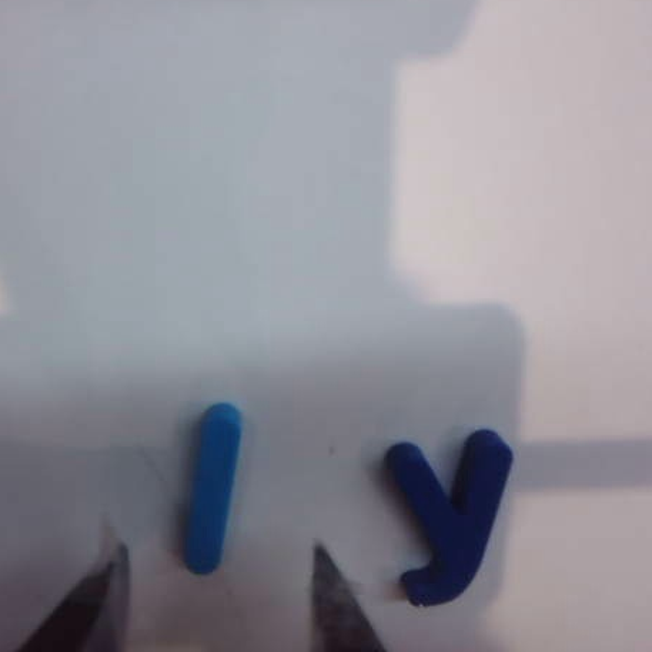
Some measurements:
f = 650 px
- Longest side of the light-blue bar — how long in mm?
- 34 millimeters
